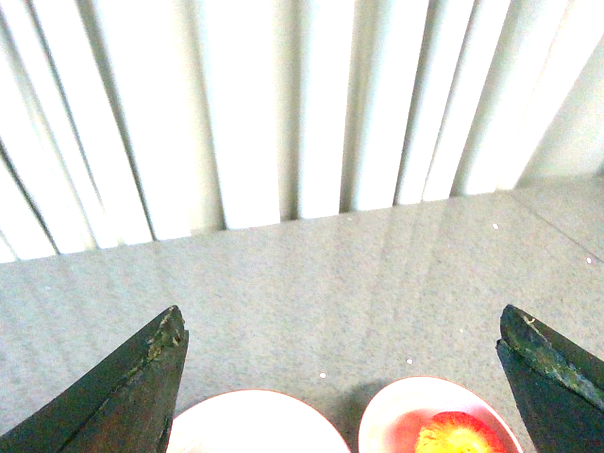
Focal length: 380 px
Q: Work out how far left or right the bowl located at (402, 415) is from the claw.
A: 8.6 cm to the right
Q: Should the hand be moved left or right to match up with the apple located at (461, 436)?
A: right
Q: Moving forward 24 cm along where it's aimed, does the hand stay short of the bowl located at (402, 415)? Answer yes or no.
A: no
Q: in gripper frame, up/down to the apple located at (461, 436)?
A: 23.6 cm down
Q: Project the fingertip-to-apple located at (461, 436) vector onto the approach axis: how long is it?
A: 10.8 cm
